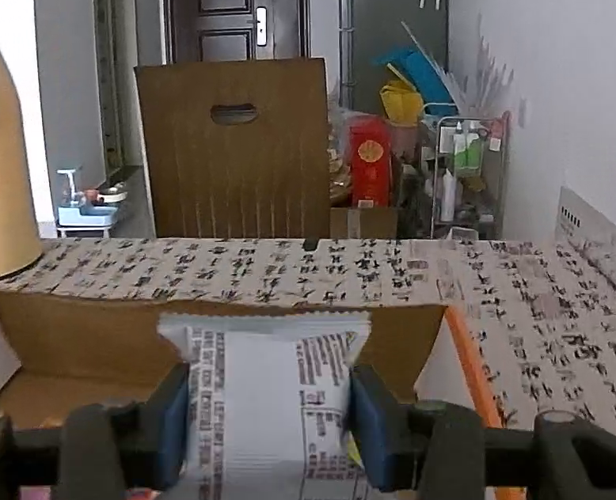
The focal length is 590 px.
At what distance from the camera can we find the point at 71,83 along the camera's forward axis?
290.4cm

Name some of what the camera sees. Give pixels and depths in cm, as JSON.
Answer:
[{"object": "white snack packet", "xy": [268, 405], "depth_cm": 11.9}]

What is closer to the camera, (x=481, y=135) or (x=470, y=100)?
(x=481, y=135)

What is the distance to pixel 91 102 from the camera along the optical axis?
322.1 cm

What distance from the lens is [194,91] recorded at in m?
1.126

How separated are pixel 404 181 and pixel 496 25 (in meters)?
0.690

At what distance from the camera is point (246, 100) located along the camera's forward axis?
1.157m

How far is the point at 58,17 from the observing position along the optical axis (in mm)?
2651

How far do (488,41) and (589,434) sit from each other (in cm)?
228.8

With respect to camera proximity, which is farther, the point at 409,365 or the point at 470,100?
the point at 470,100

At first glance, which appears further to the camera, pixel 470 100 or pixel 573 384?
pixel 470 100

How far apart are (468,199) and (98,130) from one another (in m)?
2.300

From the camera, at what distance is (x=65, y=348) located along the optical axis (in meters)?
0.384

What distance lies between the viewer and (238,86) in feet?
3.784

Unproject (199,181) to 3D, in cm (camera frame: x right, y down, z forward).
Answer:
(-21.6, -13.6, 115.4)

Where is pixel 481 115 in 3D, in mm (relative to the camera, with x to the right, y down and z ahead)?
(703, -535, 2264)

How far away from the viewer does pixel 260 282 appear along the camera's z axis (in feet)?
1.829

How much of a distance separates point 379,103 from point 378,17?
448mm
